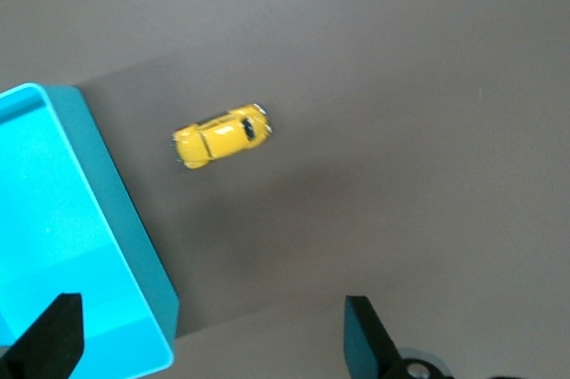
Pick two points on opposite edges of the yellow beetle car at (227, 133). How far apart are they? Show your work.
Real span ≈ 10.4 cm
Opposite edges: (177, 152), (267, 119)
Apparent span = sqrt((267 - 177)^2 + (152 - 119)^2) = 96 px
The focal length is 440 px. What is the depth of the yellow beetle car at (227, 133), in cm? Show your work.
Distance from the camera = focal length * real span / apparent span = 440 * 10.4 / 96 = 47.7 cm
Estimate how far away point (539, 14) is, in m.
0.48
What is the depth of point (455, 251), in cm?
53.5
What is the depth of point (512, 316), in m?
0.55
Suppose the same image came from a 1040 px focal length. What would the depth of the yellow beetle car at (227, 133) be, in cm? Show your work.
Distance from the camera = focal length * real span / apparent span = 1040 * 10.4 / 96 = 112.7 cm
